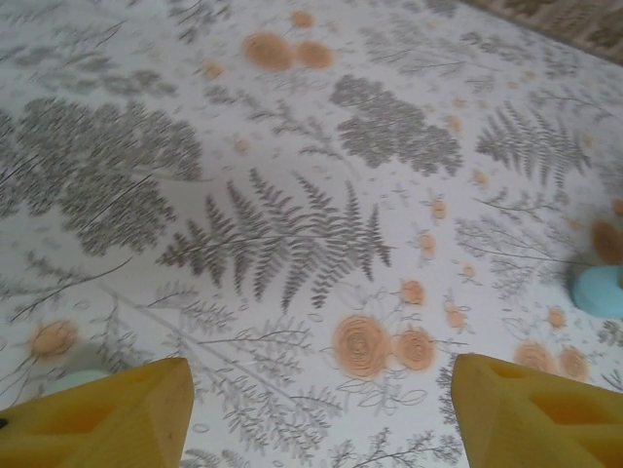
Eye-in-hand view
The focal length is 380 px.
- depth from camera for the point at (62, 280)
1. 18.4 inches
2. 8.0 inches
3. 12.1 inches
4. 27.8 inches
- 2
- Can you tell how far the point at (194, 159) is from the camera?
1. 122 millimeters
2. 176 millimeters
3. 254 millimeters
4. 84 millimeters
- 3
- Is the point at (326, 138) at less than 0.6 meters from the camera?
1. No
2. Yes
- 2
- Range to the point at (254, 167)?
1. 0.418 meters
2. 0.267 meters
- 2
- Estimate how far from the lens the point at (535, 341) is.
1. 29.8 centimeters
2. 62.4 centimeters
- 1
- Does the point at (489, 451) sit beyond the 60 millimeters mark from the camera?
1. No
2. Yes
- 2
